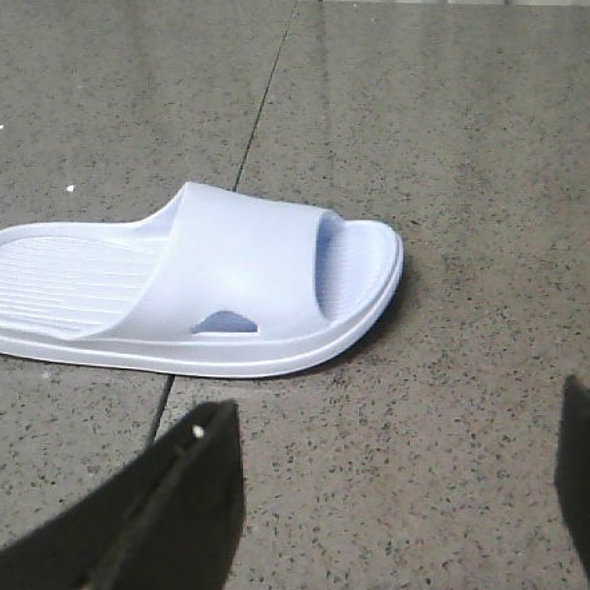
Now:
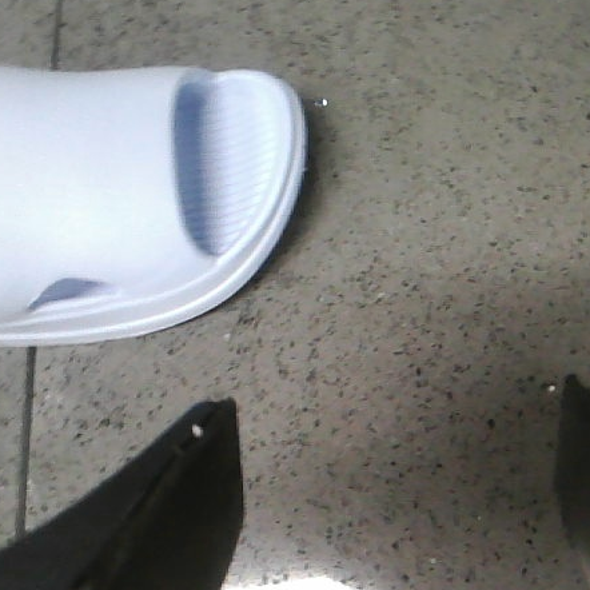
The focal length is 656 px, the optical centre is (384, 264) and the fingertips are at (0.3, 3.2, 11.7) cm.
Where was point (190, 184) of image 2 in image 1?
[319, 275]
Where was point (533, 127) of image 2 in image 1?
[567, 289]
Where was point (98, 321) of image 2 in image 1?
[235, 353]
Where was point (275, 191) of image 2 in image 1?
[377, 288]
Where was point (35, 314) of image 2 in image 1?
[194, 337]
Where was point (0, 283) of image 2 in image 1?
[182, 303]
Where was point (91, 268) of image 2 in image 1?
[245, 306]
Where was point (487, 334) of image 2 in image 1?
[531, 418]
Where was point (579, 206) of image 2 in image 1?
out of view
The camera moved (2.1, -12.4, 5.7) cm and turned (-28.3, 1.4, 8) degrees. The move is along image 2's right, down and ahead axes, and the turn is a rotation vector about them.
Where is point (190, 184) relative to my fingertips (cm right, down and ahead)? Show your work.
Same point in image 1: (319, 275)
Lens distortion: small
Corrected for the turn = (319, 275) rotated by (28.3, -1.4, -8) degrees = (271, -62)
Parallax in y = -62 - 184 = -246 px
Pixels from centre = -62 - 264 = -326 px
Depth = (focal length * move down - pixels from centre * move ahead) / parallax = (656 * (-12.4) - (-326) * 5.7) / (-246) = (-8134.4 - (-1858.2)) / (-246) = -6276.2 / (-246) = 25.5 cm
Right of the camera = (x - centre x) * depth / focal length = (190 - 384) * 25.5 / 656 = -7.5 cm
Down from the camera = (y - centre y) * depth / focal length = (184 - 264) * 25.5 / 656 = -3.1 cm
Offset = (right, down, depth) - fingertips = (-7.5, -3.1, 25.5) - (0.3, 3.2, 11.7) = (-7.8, -6.3, 13.8) cm
Would closing now pinch that exact spot? no
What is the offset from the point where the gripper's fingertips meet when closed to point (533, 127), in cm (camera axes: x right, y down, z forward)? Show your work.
Same point in image 1: (567, 289)
Lens distortion: small
Corrected for the turn = (567, 289) rotated by (28.3, -1.4, -8) degrees = (548, -85)
Parallax in y = -85 - 127 = -212 px
Pixels from centre = -85 - 264 = -349 px
Depth = (focal length * move down - pixels from centre * move ahead) / parallax = (656 * (-12.4) - (-349) * 5.7) / (-212) = (-8134.4 - (-1989.3)) / (-212) = -6145.1 / (-212) = 29.0 cm
Right of the camera = (x - centre x) * depth / focal length = (533 - 384) * 29.0 / 656 = 6.6 cm
Down from the camera = (y - centre y) * depth / focal length = (127 - 264) * 29.0 / 656 = -6.1 cm
Offset = (right, down, depth) - fingertips = (6.6, -6.1, 29.0) - (0.3, 3.2, 11.7) = (6.3, -9.3, 17.3) cm
Would closing now pinch that exact spot? no
